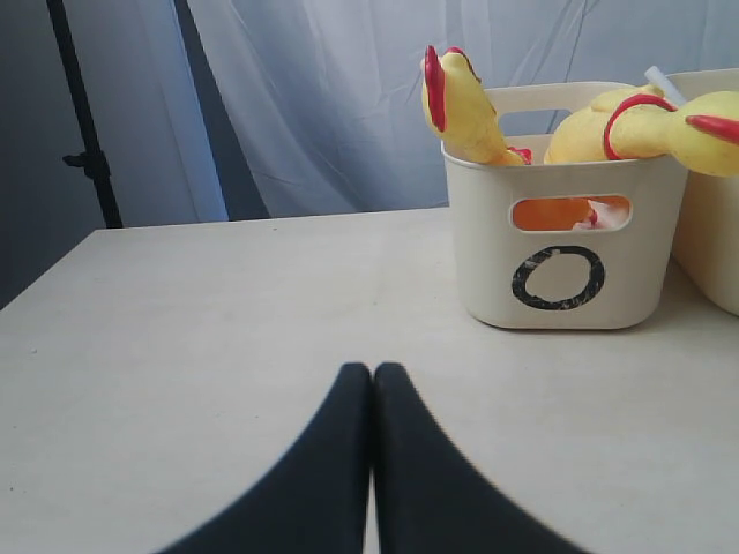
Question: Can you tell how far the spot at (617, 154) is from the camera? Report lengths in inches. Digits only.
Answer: 14.7

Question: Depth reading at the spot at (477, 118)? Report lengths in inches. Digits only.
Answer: 12.9

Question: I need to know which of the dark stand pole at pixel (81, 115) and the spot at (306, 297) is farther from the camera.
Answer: dark stand pole at pixel (81, 115)

